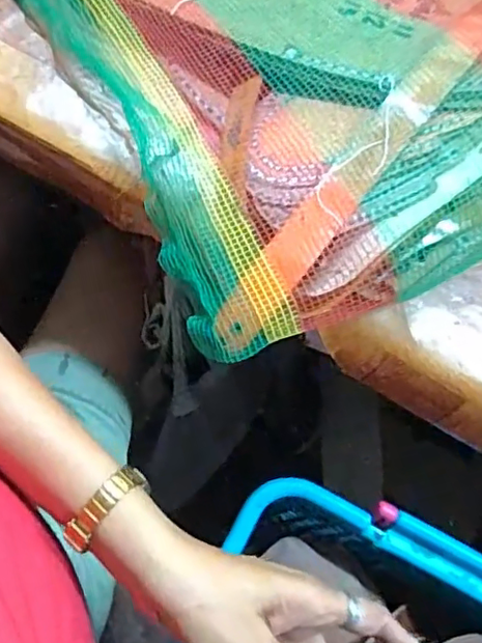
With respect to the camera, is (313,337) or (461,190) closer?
(461,190)

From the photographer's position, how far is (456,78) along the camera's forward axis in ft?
1.16

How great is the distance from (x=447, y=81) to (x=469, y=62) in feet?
0.06

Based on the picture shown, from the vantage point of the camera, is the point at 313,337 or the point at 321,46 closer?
the point at 321,46

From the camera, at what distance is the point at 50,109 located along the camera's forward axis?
0.39 m

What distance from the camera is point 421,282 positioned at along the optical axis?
14.28 inches

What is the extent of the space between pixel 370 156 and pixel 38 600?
0.29 metres

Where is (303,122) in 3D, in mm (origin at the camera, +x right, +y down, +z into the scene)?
(36, -121, 364)

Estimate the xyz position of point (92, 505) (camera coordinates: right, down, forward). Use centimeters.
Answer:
(-7.8, 9.4, 31.3)

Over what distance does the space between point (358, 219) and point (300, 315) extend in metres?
0.06

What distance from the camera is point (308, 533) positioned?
515 mm

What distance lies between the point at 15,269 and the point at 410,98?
405 millimetres

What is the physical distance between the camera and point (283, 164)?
1.166 ft

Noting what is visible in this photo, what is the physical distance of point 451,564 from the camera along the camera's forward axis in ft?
1.51

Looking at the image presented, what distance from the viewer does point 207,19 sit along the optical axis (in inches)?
14.69

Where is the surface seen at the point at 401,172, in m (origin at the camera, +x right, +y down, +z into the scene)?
(0.088, -0.084, 0.347)

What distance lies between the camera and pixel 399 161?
1.141ft

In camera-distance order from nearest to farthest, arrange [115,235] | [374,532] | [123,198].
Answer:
[123,198], [374,532], [115,235]

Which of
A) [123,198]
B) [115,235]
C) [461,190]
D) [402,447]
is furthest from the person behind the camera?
[402,447]

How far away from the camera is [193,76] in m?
0.39

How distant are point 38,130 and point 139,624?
43.2 centimetres

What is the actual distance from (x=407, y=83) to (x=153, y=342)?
321 millimetres

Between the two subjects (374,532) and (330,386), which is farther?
(330,386)
